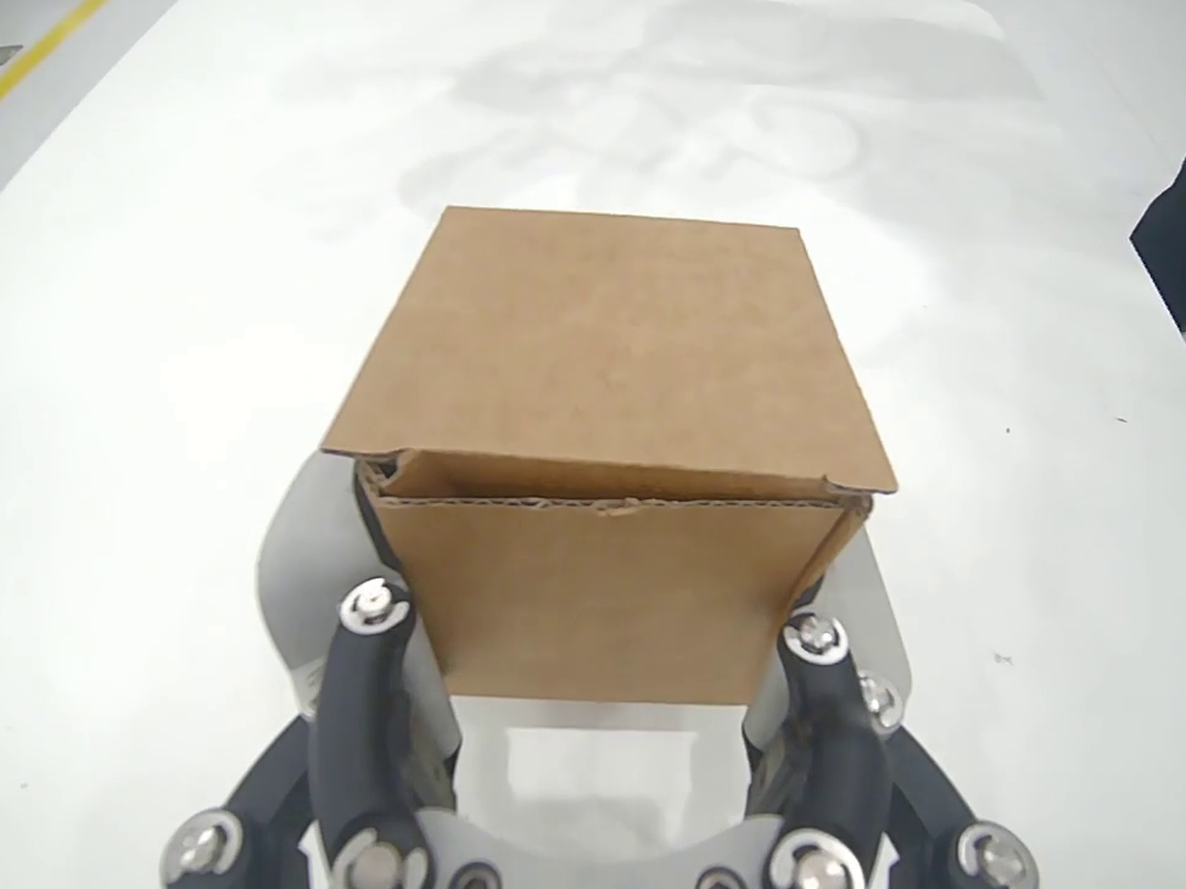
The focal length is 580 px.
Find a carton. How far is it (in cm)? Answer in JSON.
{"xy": [604, 374], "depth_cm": 9.9}
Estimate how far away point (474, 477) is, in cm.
8.8
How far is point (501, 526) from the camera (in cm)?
9.0
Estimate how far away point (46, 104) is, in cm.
145.3
